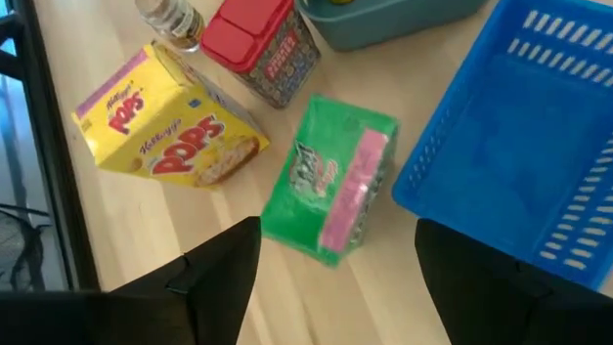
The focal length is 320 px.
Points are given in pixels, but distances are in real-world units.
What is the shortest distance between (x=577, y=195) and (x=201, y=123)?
250mm

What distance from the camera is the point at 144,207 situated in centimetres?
31.0

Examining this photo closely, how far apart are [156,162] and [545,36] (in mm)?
267

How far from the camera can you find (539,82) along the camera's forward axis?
0.753ft

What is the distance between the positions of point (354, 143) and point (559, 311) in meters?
0.093

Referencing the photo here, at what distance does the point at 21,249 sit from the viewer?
1.297m

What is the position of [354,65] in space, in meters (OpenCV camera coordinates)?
(0.041, -0.092, 0.273)

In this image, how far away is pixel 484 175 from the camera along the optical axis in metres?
0.230

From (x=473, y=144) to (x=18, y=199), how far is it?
205.3 cm

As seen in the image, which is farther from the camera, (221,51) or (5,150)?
(5,150)

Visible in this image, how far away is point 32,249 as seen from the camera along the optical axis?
1356 millimetres

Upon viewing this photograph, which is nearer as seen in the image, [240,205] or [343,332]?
[343,332]

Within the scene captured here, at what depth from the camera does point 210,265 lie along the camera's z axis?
0.069m

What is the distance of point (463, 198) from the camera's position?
0.231m

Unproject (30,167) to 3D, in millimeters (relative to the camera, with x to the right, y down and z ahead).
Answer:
(-1383, -24, 1577)

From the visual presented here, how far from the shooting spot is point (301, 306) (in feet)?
0.833

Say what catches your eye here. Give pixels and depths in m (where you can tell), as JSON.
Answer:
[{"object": "red-lidded jar", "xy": [261, 36], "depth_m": 0.209}, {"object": "small clear jar", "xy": [170, 17]}]

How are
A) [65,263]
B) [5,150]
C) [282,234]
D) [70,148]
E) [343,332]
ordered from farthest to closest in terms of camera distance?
[5,150], [70,148], [65,263], [343,332], [282,234]
